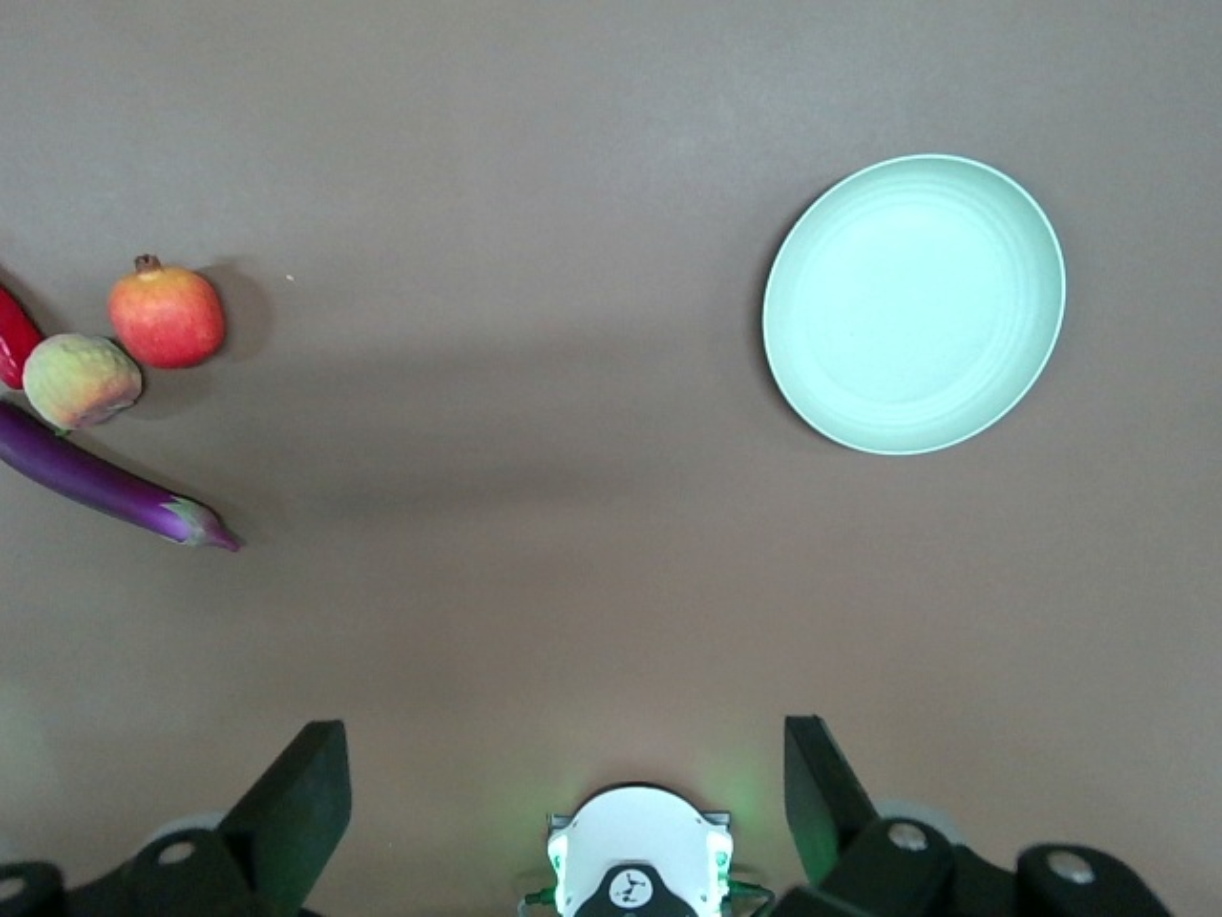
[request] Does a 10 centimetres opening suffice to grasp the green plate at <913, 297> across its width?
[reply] no
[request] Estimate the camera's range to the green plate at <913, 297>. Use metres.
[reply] Somewhere near 0.572 metres.
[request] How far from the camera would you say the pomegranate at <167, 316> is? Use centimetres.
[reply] About 55.2 centimetres from the camera.
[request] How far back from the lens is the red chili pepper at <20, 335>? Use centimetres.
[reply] 61.1 centimetres.
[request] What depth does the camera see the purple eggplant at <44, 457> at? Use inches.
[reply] 24.5 inches, roughly.
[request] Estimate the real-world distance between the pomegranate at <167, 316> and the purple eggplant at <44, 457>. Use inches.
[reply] Close to 7.7 inches.
